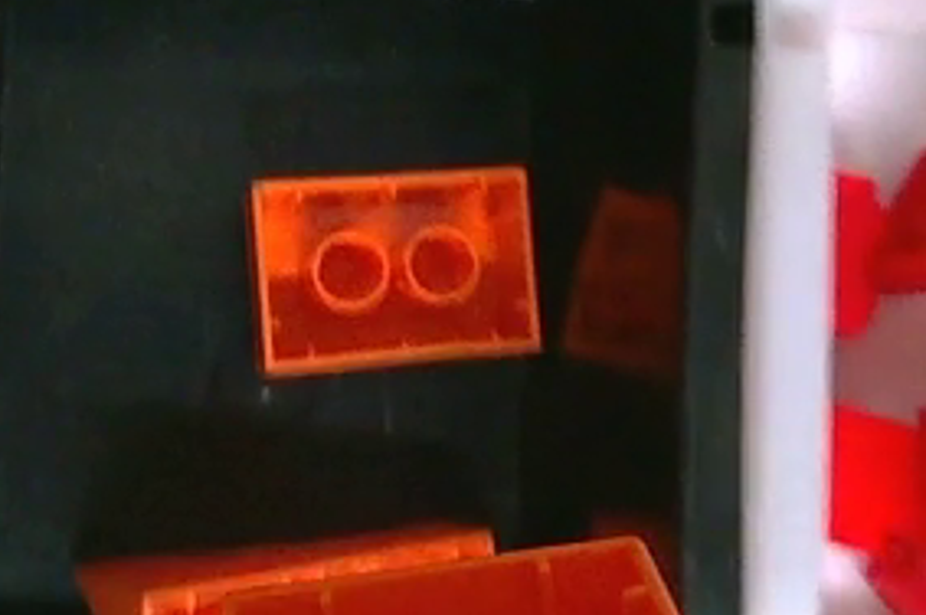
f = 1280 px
- the small orange lego @ (387, 269) length (m): 0.047
- the small orange lego @ (387, 269) span across (m): 0.032
